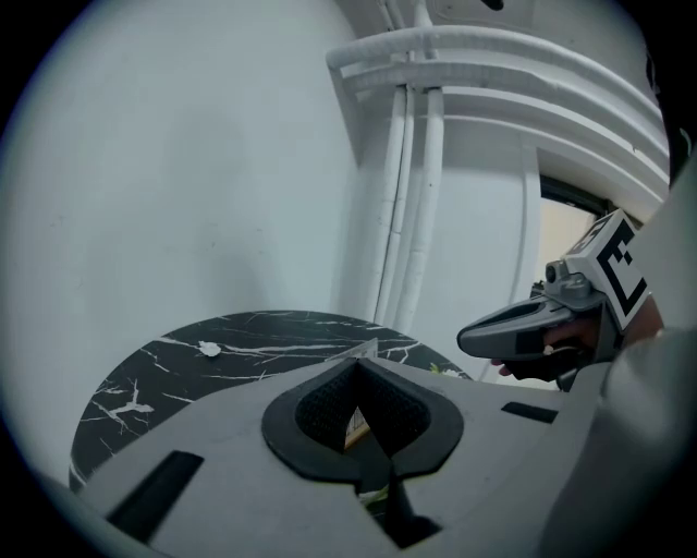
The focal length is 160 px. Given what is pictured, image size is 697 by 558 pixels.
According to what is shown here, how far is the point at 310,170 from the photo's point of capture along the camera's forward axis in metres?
0.632

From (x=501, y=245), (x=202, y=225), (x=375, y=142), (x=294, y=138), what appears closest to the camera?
(x=202, y=225)

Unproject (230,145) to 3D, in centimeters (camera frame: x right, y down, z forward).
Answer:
(-35.4, -39.3, 33.6)

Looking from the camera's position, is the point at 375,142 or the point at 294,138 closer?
the point at 294,138

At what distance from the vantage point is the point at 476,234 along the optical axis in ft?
2.370

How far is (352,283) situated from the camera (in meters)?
1.034

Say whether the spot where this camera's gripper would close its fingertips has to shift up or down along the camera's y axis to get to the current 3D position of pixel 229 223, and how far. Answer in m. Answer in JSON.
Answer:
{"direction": "up", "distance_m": 0.220}

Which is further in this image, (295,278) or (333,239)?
(333,239)

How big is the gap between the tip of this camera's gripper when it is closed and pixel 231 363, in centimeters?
33.2

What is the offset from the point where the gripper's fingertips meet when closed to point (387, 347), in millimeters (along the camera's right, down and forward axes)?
(97, 145, 343)

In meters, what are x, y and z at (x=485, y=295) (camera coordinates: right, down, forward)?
(0.713, 0.089, 0.731)

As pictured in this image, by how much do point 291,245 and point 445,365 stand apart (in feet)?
2.224

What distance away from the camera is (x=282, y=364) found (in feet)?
1.044

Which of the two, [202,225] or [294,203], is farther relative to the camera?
[294,203]

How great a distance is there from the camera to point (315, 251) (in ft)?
2.556

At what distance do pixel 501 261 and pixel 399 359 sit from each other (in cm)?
77.4

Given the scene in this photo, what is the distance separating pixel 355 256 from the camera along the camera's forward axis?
1.005m

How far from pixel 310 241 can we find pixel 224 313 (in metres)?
0.463

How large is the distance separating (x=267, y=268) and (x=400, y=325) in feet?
2.012

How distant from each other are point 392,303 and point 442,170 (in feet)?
2.569

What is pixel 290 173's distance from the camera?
1.808 ft

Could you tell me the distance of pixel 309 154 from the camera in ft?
1.971

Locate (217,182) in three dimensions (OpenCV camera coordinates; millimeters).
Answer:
(-376, -272, 347)

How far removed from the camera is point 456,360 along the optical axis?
81.7 cm

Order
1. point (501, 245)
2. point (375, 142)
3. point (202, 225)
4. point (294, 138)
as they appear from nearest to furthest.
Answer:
point (202, 225)
point (294, 138)
point (501, 245)
point (375, 142)

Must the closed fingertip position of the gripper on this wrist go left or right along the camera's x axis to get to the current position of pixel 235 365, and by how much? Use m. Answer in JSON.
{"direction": "left", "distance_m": 0.246}

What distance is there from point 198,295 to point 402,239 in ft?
2.605
